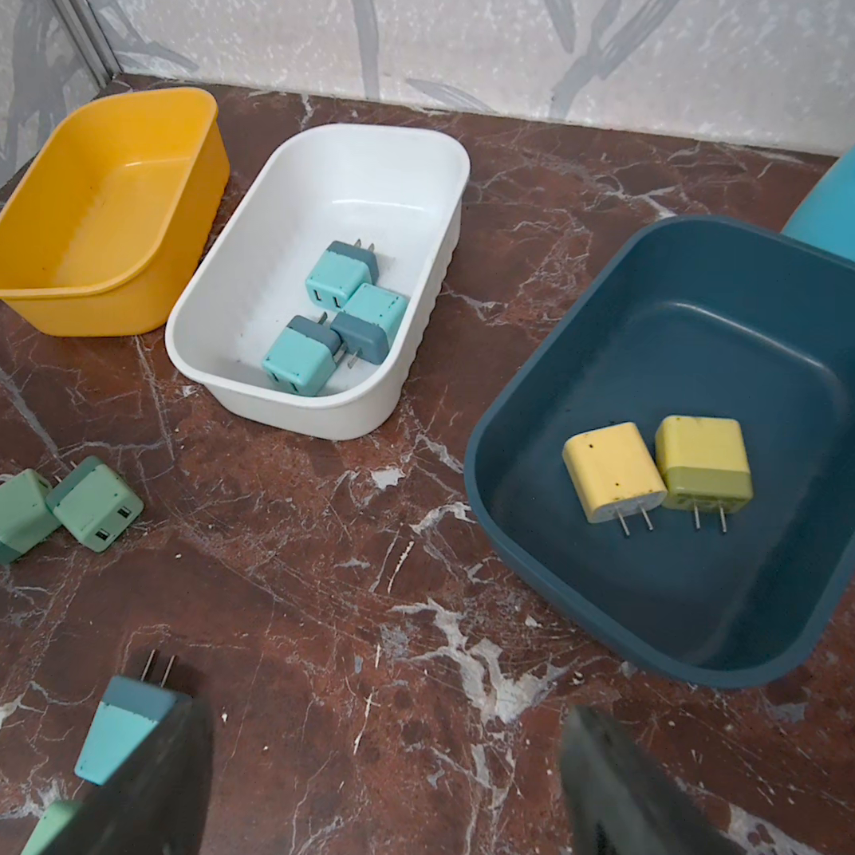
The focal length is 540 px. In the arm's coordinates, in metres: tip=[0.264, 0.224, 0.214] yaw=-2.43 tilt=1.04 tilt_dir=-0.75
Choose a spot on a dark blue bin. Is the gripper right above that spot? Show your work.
Dark blue bin: at (728, 323)
Where the gripper would land: (459, 771)
Offset right in the image ≈ 0.196 m
Offset up in the image ≈ 0.241 m
Image right, in the arm's axes = (cos(yaw), sin(yaw)) = (cos(-2.43), sin(-2.43)) = (-0.757, -0.653)
Image up, in the arm's axes = (-sin(yaw), cos(yaw)) = (0.653, -0.757)
Move = offset right × image right + offset up × image up = 0.196 × (-0.757, -0.653) + 0.241 × (0.653, -0.757) = (0.009, -0.310) m
New position = tip + move = (0.264, 0.224) + (0.009, -0.310) = (0.273, -0.086) m
Distance to move = √(0.009² + (-0.310)²) = 0.310 m
Lined up (within 0.02 m)? 0.310 ≥ 0.02, so no
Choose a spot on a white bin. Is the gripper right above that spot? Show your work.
White bin: at (372, 183)
Where the gripper would land: (459, 771)
Offset right in the image ≈ -0.048 m
Offset up in the image ≈ 0.407 m
Image right, in the arm's axes = (cos(yaw), sin(yaw)) = (cos(-2.43), sin(-2.43)) = (-0.757, -0.653)
Image up, in the arm's axes = (-sin(yaw), cos(yaw)) = (0.653, -0.757)
Move = offset right × image right + offset up × image up = -0.048 × (-0.757, -0.653) + 0.407 × (0.653, -0.757) = (0.302, -0.277) m
New position = tip + move = (0.264, 0.224) + (0.302, -0.277) = (0.566, -0.053) m
Distance to move = √(0.302² + (-0.277)²) = 0.410 m
Lined up (within 0.02 m)? 0.410 ≥ 0.02, so no
